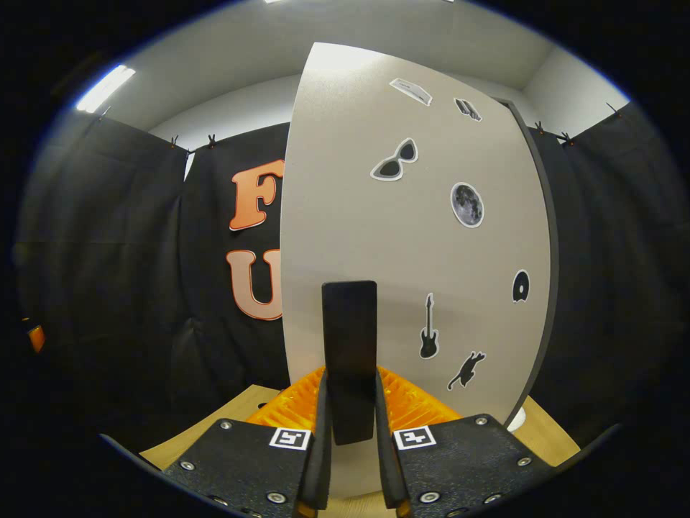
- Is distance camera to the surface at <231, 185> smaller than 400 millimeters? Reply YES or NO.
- NO
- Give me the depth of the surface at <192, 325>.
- 69.7 centimeters
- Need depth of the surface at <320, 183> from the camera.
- 16.5 centimeters
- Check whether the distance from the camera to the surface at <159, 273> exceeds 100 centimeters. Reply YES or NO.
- NO
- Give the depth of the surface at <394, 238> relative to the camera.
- 17.0 centimeters
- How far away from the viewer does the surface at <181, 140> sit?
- 108.8 centimeters
